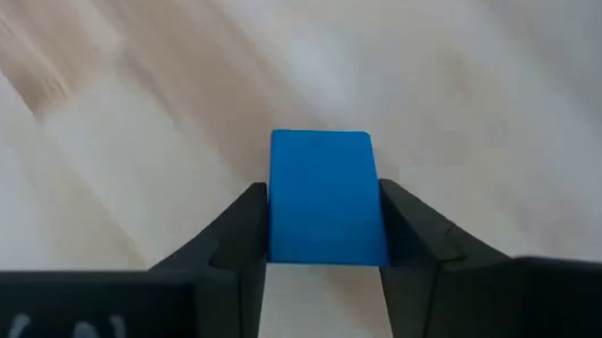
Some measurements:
Need depth of the small blue block from the camera.
A) 3.6 inches
B) 6.6 inches
C) 12.1 inches
A
Wider than 0.5 inches? I mean the small blue block.
A) No
B) Yes
B
